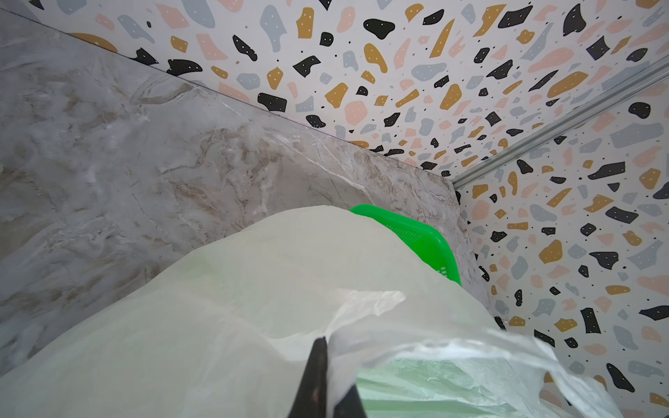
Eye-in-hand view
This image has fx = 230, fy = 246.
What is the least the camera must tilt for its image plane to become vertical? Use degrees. 47
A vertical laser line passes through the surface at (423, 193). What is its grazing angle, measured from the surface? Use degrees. 90
